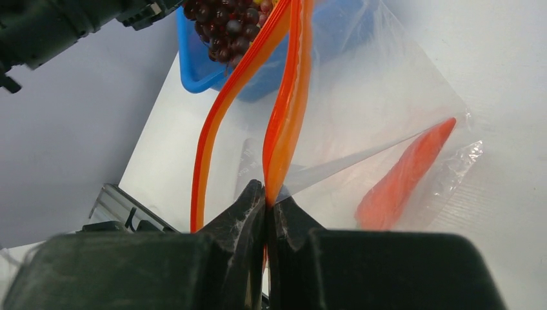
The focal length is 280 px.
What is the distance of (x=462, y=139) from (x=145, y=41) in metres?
0.658

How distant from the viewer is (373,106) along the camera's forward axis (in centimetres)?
35.6

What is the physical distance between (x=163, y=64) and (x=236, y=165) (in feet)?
1.247

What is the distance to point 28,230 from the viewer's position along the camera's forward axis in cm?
59.2

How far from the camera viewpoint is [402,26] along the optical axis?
39.1cm

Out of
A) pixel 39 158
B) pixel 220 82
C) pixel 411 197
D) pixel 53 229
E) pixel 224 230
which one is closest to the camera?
pixel 224 230

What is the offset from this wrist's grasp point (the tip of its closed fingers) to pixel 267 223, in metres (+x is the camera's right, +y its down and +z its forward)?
(0.001, 0.009, -0.040)

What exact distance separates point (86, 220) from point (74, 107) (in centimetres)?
28.2

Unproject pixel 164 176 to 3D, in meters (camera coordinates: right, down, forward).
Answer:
(-0.222, 0.048, 0.579)

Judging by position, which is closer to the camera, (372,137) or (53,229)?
(372,137)

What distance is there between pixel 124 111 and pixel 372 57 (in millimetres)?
565

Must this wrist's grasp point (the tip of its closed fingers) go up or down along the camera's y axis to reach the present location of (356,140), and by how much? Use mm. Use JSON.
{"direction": "up", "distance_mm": 35}

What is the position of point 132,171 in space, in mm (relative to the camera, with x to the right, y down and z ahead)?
(-324, 41, 645)

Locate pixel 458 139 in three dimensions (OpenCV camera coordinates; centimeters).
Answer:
(20.8, -1.5, 30.6)

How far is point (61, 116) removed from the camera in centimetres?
56.8

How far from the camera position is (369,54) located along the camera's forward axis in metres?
0.373

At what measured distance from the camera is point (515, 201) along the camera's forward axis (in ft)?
0.935

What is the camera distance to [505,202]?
289 millimetres

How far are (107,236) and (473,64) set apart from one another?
425 mm

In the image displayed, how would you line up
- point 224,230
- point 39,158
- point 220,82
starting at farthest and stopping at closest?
point 39,158 → point 220,82 → point 224,230

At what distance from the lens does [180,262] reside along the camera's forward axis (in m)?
0.034

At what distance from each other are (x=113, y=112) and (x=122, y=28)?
186 mm

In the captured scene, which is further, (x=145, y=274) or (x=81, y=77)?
(x=81, y=77)

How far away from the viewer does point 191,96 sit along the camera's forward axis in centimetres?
60.4

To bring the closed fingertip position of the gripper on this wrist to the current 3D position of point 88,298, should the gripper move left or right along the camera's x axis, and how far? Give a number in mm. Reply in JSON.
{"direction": "left", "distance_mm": 17}

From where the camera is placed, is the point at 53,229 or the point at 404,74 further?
the point at 53,229

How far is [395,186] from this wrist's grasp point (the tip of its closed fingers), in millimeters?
223
